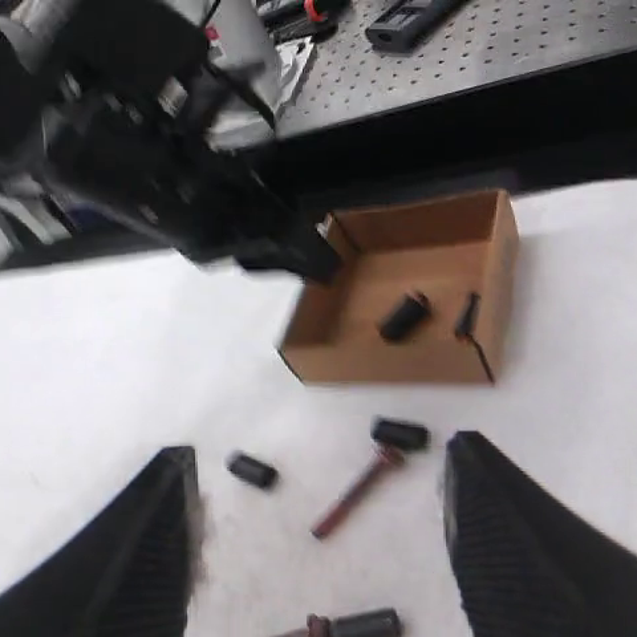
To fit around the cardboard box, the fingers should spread 6.0 inches.
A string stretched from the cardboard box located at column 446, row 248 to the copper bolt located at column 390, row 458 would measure 7.6 inches.
